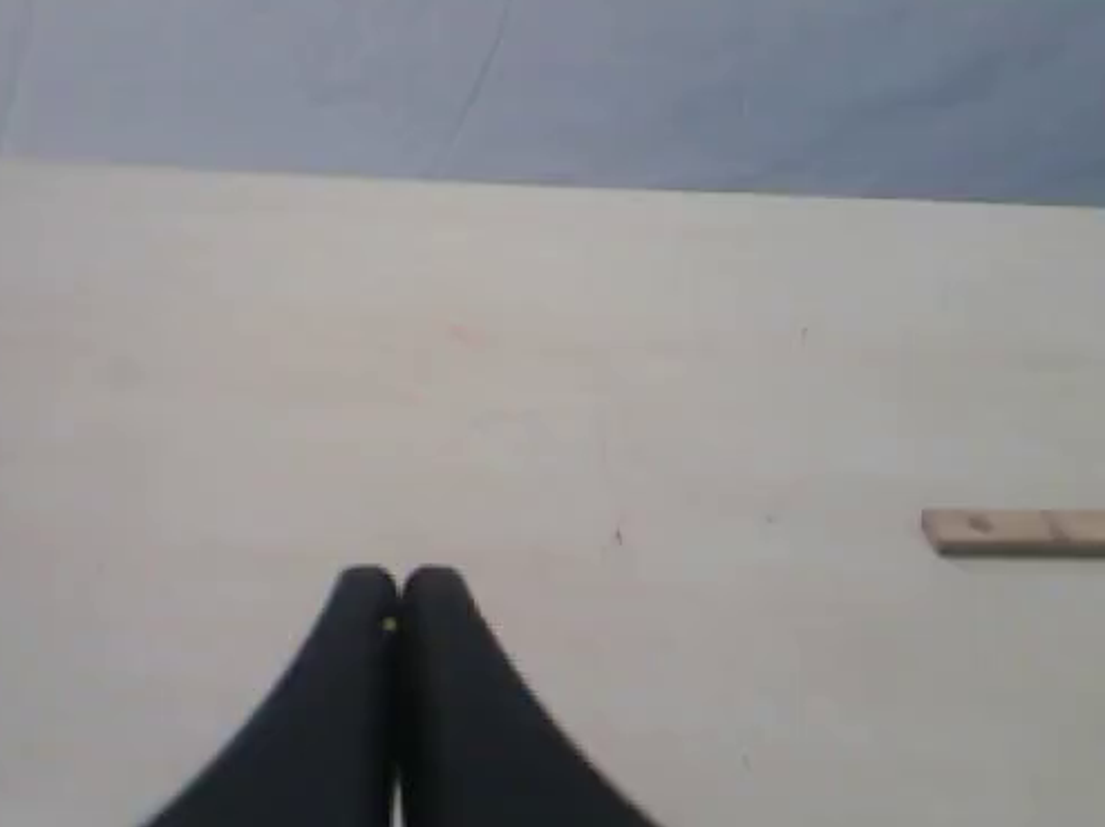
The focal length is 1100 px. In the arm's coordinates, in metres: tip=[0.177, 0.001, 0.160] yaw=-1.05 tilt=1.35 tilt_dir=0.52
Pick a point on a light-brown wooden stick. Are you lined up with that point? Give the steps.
Light-brown wooden stick: at (1054, 535)
Spot straight below the gripper: below the image
Error right in the image ≈ 0.243 m
Error up in the image ≈ 0.223 m
Image right, in the arm's axes = (cos(yaw), sin(yaw)) = (cos(-1.05), sin(-1.05)) = (0.498, -0.867)
Image up, in the arm's axes = (-sin(yaw), cos(yaw)) = (0.867, 0.498)
Move = error right · image right + error up · image up = 0.243 · (0.498, -0.867) + 0.223 · (0.867, 0.498) = (0.314, -0.100) m
Goal = tip + move = (0.177, 0.001) + (0.314, -0.100) = (0.491, -0.099) m
Length of the move = √(0.314² + (-0.100)²) = 0.330 m
Lined up (within 0.02 m)? 0.330 ≥ 0.02, so no
